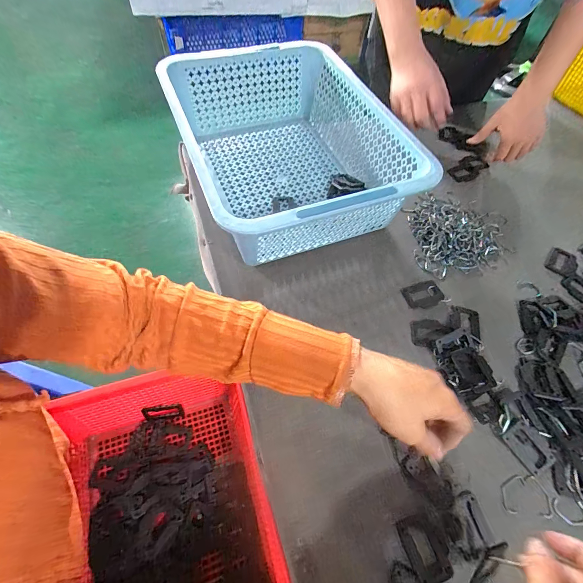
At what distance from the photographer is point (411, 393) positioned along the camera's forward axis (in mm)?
248

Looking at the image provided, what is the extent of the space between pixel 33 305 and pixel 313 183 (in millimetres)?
453

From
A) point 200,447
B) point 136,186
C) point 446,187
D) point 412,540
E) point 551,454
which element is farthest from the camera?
point 136,186

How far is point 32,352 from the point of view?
21.6 centimetres

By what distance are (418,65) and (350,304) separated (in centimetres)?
36.1

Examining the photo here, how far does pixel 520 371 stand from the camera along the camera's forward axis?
38.9 cm

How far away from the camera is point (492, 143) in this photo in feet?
2.04

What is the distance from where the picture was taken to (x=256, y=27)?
90.45 inches

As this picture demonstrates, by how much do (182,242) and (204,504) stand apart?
1082 millimetres

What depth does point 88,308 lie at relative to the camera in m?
0.22

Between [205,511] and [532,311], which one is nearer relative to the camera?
[205,511]

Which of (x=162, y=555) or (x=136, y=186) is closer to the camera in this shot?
(x=162, y=555)

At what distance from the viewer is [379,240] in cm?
48.9

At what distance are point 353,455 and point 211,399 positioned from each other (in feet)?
0.74

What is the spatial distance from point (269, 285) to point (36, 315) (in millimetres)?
280

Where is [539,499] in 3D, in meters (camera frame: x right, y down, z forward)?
(0.252, 0.212, 0.323)

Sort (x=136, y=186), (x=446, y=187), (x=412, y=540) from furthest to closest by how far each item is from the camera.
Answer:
(x=136, y=186) → (x=446, y=187) → (x=412, y=540)

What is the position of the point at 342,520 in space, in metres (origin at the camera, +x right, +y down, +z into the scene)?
(0.049, 0.219, 0.304)

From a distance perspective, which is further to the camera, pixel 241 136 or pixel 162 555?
pixel 241 136

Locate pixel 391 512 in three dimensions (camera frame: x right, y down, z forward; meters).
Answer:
(0.098, 0.216, 0.309)

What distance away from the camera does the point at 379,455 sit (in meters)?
0.34

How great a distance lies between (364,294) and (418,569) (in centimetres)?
29.2

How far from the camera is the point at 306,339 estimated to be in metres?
0.26
